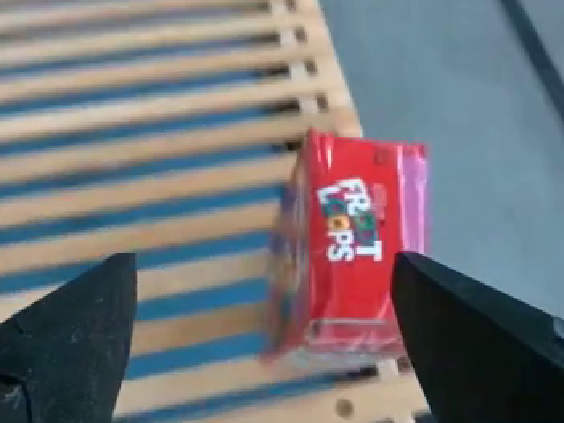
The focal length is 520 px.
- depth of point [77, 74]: 32 cm
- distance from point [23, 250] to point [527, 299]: 146 cm
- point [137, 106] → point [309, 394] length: 19 cm
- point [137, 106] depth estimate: 31 cm
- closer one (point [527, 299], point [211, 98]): point [211, 98]
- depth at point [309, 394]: 28 cm
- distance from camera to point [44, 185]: 30 cm
